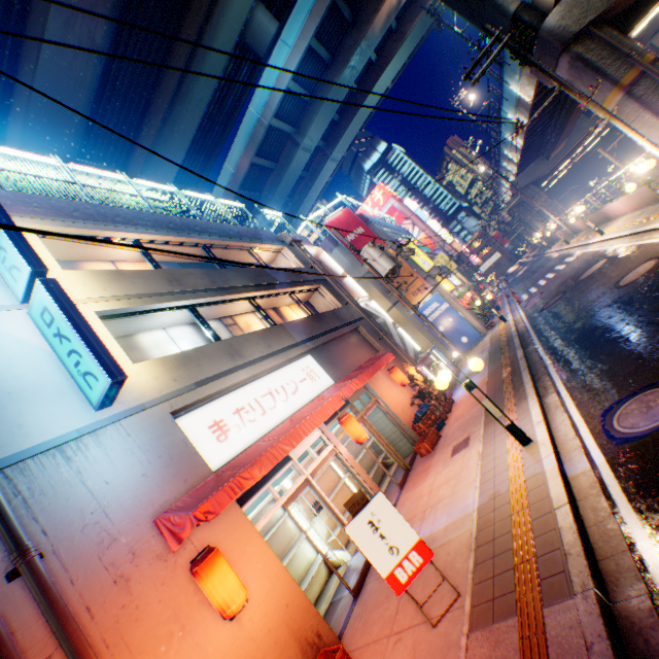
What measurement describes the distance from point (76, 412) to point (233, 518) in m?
3.41

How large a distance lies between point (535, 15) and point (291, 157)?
21169mm

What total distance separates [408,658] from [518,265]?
74560 mm

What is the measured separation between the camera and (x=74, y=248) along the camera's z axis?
30.8 ft

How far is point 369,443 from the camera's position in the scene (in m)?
12.7

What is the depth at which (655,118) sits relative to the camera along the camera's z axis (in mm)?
13992

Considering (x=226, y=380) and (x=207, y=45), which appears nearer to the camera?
(x=226, y=380)

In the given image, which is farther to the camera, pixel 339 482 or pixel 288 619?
pixel 339 482

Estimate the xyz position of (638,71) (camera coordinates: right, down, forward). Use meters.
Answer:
(12.90, -10.75, 13.73)

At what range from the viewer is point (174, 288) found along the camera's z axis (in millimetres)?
9789

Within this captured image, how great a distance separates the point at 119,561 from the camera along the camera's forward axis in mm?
4801

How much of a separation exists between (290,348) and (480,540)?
25.1ft

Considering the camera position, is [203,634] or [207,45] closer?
[203,634]

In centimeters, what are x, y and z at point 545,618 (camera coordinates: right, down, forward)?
(229, 306, 349)

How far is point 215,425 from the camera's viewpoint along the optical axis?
767cm

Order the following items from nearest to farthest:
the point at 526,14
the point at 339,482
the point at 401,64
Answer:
the point at 339,482
the point at 526,14
the point at 401,64

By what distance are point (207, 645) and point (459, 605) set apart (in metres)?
3.64

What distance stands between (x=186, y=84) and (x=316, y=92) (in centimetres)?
1249

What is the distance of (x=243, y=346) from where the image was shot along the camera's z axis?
32.5 feet

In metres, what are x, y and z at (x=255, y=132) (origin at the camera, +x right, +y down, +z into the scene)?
(-6.46, -17.29, 28.89)

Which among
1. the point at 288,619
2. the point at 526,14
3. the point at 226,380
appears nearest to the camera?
the point at 288,619

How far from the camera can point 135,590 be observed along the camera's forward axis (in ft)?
15.4

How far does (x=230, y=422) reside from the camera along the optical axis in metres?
7.98
